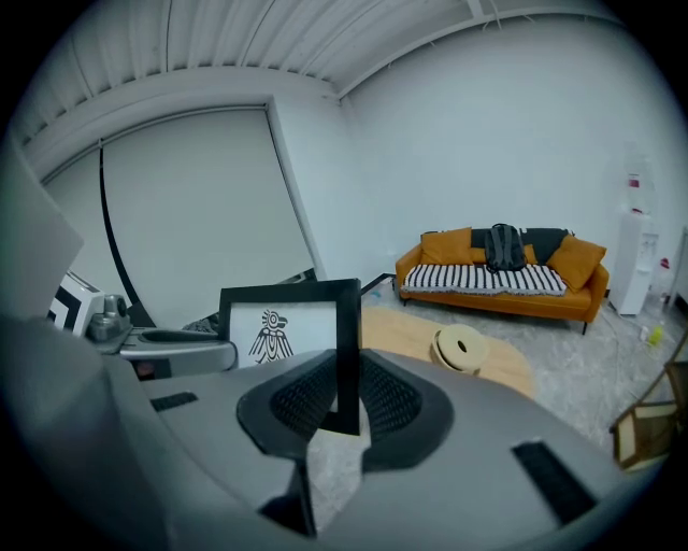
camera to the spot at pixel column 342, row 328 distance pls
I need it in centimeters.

11 cm

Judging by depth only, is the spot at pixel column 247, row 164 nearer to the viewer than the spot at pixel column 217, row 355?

No

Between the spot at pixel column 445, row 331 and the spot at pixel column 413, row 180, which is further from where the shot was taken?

The spot at pixel column 413, row 180

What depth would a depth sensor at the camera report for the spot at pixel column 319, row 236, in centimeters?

167 cm

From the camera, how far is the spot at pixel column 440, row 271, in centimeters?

134 cm

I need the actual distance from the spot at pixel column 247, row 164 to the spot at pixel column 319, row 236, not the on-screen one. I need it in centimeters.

105 cm

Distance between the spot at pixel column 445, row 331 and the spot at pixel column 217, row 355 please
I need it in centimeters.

69 cm

